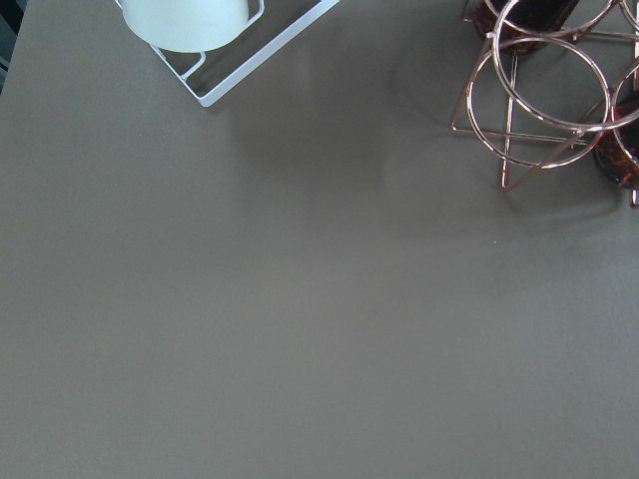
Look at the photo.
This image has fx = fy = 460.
Q: Range to the spot at pixel <515, 278>?
A: 33.3 centimetres
Q: What's the camera's distance to the spot at pixel <148, 111>?
A: 37.6 centimetres
Q: What's the as-the-crow-flies distance from the spot at pixel <148, 111> to the spot at pixel <97, 56>?
A: 7.0 centimetres
Q: how far the spot at pixel <417, 147> from the spot at pixel <518, 111>
A: 8.1 centimetres
